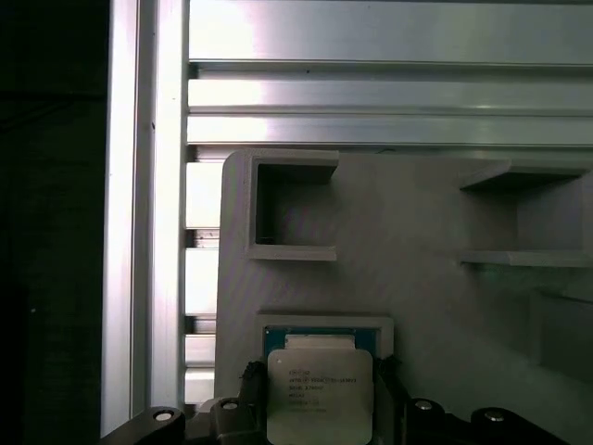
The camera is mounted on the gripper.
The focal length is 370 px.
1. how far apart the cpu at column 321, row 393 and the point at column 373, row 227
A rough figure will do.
~3 inches
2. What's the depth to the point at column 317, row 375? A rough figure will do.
~6 inches
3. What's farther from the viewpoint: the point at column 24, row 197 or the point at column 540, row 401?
The point at column 24, row 197
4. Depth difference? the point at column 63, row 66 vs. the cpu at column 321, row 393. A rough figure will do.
~34 inches
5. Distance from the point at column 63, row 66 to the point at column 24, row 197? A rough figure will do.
~15 inches
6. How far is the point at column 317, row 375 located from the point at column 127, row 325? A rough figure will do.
~4 inches
